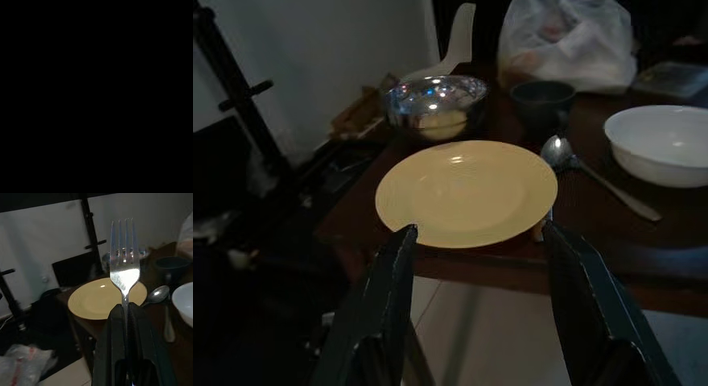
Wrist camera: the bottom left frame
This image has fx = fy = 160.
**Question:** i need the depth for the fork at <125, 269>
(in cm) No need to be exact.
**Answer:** About 12 cm.

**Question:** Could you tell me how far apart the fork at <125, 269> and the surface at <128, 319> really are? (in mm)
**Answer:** About 42 mm.

